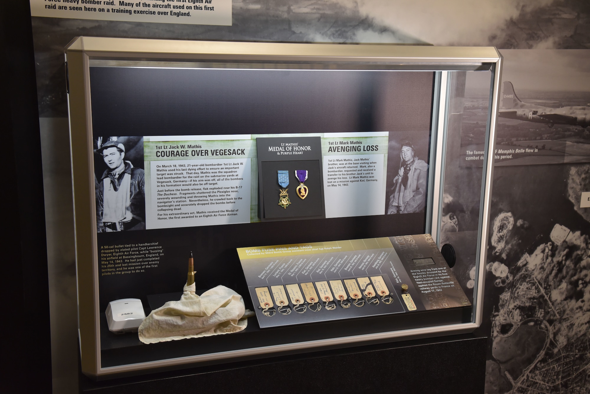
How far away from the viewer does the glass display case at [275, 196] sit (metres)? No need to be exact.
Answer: 1.9
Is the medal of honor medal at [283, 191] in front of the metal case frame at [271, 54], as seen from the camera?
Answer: no
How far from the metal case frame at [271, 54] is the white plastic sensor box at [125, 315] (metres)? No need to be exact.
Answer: 0.8
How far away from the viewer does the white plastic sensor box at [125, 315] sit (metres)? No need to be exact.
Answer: 1.7
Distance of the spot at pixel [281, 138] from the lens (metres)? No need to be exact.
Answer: 1.9
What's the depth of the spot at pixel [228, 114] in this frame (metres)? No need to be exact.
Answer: 1.9
